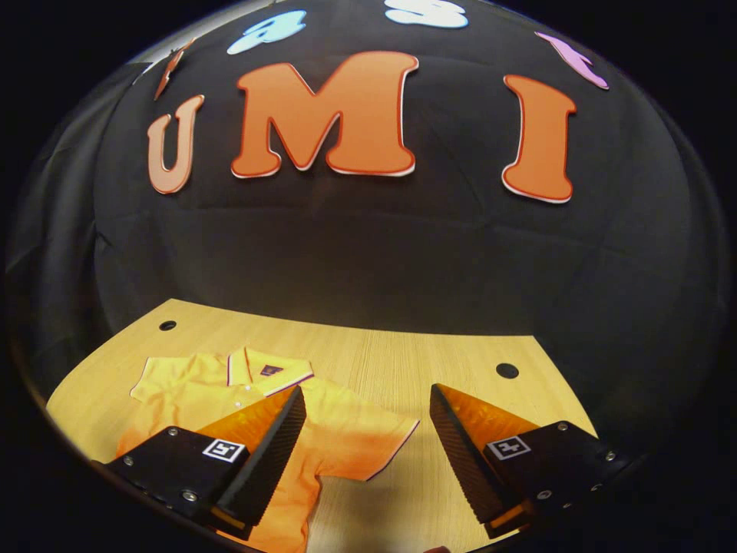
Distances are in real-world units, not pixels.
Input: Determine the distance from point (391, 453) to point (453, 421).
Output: 232 mm
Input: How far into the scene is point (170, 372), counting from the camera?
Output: 325 mm
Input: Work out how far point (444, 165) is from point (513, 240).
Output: 203 mm
